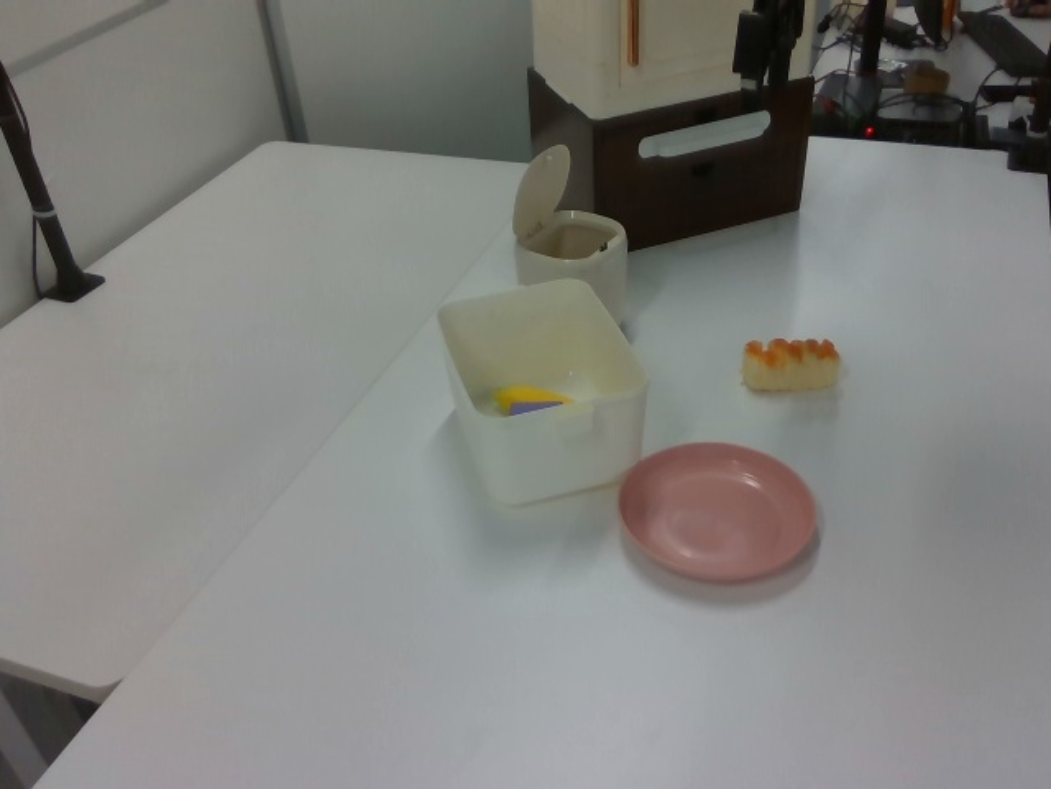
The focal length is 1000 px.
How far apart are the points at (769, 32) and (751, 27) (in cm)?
3.8
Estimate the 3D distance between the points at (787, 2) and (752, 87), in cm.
9.8
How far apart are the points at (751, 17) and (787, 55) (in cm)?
12.8
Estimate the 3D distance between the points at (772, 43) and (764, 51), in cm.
1.1
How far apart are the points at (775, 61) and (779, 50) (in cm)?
1.3
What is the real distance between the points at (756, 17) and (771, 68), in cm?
13.7
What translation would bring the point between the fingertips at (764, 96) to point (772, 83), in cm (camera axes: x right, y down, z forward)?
1.7, -2.4, 3.1
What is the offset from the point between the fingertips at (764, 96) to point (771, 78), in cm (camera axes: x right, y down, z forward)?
1.4, -2.9, 2.9
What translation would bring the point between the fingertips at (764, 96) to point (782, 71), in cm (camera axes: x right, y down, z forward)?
2.5, -3.3, 1.9
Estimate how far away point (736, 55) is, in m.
1.015
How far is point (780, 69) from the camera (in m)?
1.118
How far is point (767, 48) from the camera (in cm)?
102.9
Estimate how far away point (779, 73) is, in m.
1.121
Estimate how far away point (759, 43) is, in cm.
100.0
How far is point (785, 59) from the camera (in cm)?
110.9
